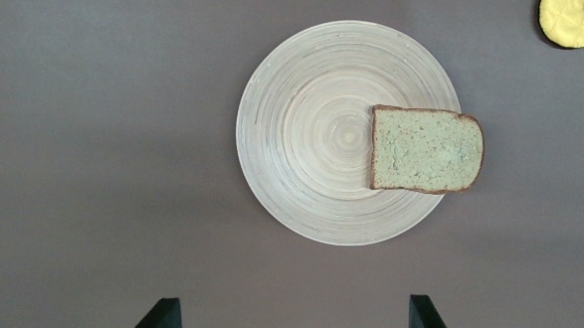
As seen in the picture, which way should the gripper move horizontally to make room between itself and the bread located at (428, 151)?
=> left
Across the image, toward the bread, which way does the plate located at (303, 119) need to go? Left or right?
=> right
